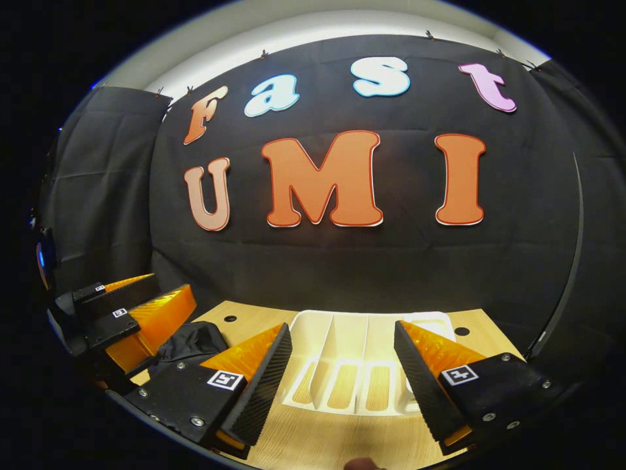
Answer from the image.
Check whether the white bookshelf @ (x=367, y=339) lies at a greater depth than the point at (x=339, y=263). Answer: no
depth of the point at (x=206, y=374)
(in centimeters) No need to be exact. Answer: 7 centimeters
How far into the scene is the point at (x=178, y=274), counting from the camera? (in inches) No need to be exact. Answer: 37 inches
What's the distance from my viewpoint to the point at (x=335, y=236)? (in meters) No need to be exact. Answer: 0.63 meters
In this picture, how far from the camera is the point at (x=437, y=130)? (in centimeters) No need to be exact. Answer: 46 centimeters
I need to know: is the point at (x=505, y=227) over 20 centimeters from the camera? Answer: yes
